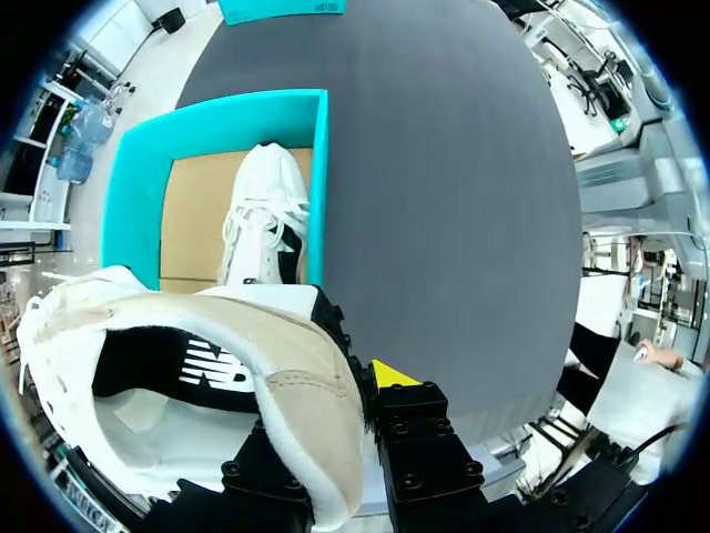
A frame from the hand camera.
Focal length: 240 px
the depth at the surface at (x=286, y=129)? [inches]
10.1 inches.
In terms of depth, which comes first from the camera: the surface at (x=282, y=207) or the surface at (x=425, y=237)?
The surface at (x=282, y=207).
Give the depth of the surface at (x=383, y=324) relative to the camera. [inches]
13.9 inches.
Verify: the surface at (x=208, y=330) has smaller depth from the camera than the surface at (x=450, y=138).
Yes.
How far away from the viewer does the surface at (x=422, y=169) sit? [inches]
13.4 inches.
